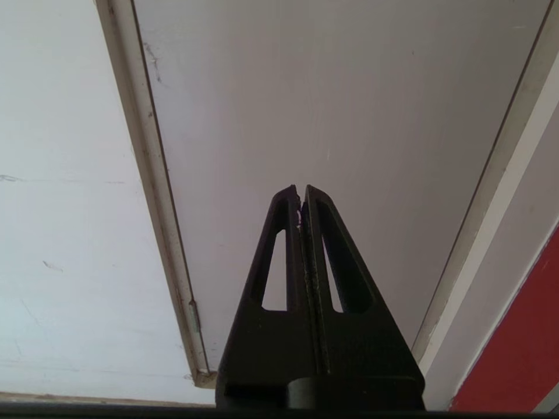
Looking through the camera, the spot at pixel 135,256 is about 0.702m away.
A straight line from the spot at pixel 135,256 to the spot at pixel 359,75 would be 0.502m long.
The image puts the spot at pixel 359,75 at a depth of 0.516m.
